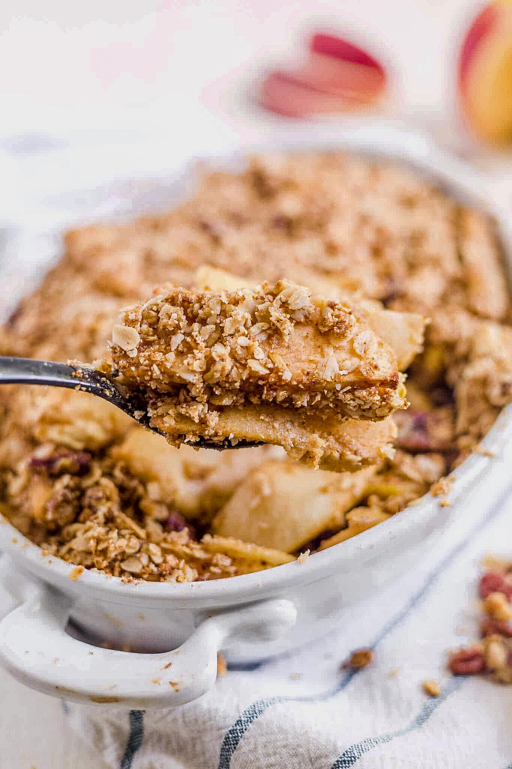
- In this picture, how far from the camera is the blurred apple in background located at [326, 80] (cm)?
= 48.6
